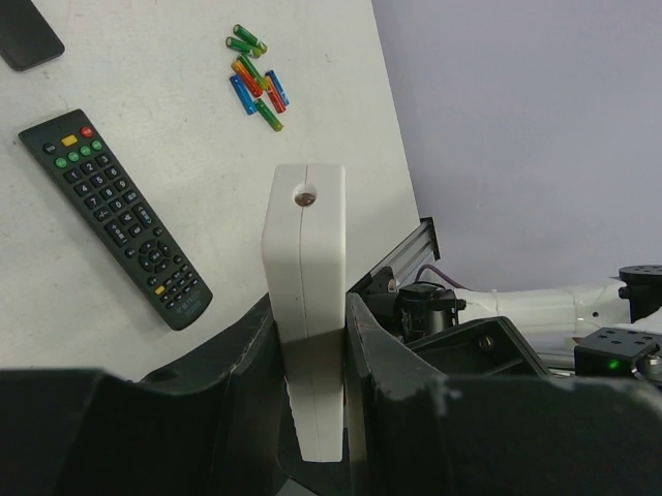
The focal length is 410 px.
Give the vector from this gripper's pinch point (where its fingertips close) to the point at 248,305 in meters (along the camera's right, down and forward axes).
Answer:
(-0.081, 0.039, 0.285)

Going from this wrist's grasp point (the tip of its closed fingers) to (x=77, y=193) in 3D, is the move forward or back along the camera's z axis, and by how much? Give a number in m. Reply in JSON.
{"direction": "forward", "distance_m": 0.137}

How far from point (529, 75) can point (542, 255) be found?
0.312 meters

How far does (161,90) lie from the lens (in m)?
0.362

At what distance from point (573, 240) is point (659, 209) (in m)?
0.126

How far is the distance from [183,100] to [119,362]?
240mm

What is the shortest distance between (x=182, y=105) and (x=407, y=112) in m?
0.494

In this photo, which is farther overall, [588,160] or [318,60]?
[588,160]

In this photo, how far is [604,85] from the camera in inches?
23.29

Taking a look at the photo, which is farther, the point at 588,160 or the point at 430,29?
the point at 430,29

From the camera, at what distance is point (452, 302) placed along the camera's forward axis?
1.618ft

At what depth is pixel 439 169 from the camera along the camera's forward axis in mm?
778

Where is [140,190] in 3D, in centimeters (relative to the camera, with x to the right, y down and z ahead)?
(-16.0, -5.3, 34.3)

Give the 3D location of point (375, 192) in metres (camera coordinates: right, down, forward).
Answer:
(0.077, -0.098, 0.666)

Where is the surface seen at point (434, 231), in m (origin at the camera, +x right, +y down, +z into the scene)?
(0.217, -0.042, 0.835)

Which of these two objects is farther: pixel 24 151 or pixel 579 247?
pixel 579 247

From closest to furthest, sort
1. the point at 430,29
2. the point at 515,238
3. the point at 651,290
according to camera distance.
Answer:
1. the point at 651,290
2. the point at 430,29
3. the point at 515,238

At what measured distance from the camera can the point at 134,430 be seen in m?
0.041

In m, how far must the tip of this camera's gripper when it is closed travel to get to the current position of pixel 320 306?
0.041

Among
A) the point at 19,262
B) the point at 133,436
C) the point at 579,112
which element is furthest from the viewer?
the point at 579,112

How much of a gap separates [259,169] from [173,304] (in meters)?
0.188

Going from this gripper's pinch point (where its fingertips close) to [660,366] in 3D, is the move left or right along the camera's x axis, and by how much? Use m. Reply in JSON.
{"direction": "right", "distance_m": 0.224}

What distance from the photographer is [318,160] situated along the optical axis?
54.2cm

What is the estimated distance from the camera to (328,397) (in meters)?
0.142

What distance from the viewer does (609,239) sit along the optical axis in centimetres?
67.0

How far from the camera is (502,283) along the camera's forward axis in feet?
2.633

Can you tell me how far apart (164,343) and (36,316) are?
103 mm
